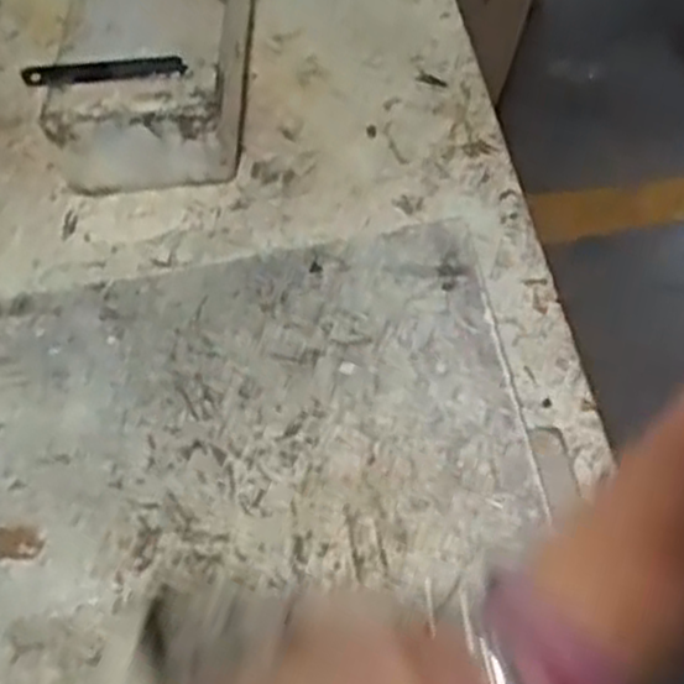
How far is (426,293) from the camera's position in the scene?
0.523 meters

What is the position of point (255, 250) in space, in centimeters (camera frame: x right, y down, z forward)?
(-5.0, -5.3, 57.2)

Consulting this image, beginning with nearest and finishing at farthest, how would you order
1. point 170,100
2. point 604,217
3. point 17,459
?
point 17,459 → point 170,100 → point 604,217

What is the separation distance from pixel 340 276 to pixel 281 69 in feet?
0.671

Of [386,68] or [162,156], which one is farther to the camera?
[386,68]

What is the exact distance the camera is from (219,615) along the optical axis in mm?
399

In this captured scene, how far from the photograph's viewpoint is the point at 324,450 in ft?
1.553

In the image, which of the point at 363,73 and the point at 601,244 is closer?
the point at 363,73

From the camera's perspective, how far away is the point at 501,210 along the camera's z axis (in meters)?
0.579

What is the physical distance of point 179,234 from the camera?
23.23 inches

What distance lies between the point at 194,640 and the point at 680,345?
157.4cm

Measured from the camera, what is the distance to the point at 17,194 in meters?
0.622

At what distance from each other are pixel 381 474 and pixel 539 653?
187 millimetres

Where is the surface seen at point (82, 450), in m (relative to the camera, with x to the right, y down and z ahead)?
(-0.126, 0.053, 0.489)

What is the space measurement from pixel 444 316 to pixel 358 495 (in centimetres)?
11.0

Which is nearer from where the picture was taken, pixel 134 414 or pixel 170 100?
pixel 134 414

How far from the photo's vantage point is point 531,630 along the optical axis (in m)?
0.284

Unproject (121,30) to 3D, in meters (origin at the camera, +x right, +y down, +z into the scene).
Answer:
(-0.134, -0.190, 0.602)

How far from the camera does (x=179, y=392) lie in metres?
0.504

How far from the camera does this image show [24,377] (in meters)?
0.520

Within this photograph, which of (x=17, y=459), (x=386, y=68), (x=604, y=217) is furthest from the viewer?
(x=604, y=217)

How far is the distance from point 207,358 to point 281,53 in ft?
0.865

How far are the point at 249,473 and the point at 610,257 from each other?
136.0cm
